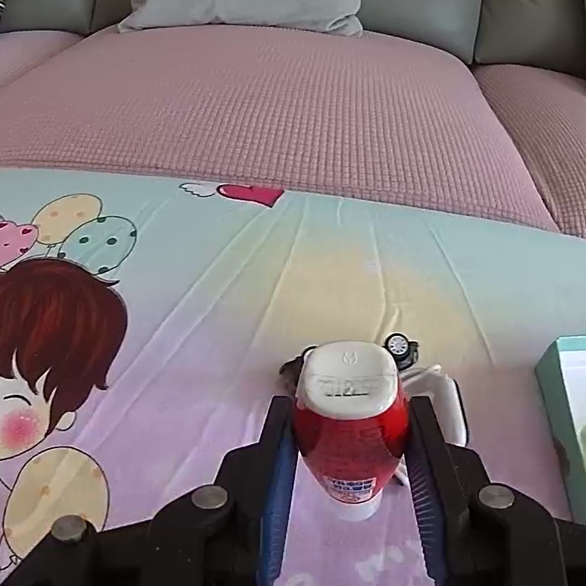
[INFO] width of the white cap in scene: 2.4 centimetres
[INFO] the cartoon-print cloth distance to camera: 27.3 centimetres
